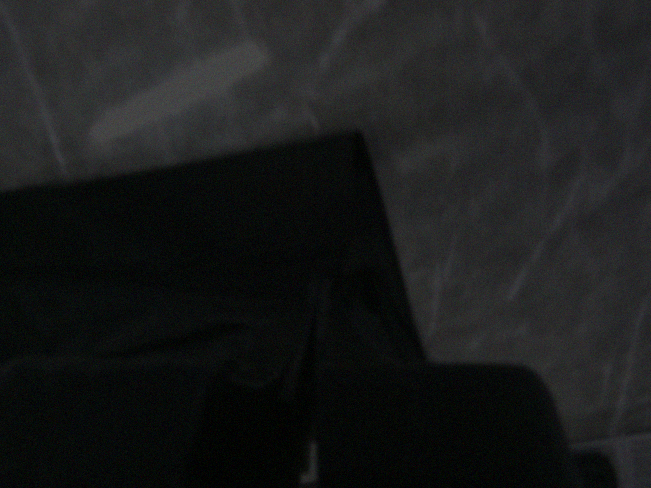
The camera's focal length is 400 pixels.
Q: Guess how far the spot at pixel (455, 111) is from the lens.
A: 20.0 cm
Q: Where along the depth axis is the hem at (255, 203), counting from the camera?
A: 23.5 cm
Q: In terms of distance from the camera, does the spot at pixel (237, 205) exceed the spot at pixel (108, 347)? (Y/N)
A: N
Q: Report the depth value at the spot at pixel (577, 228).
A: 22.1 cm
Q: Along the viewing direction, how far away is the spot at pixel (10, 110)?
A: 22.5 cm
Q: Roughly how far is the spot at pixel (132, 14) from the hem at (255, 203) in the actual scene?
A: 11.2 cm
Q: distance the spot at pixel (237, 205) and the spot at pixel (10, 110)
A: 13.8 cm
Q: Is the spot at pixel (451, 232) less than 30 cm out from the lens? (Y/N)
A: Y
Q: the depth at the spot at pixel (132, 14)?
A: 19.6 cm
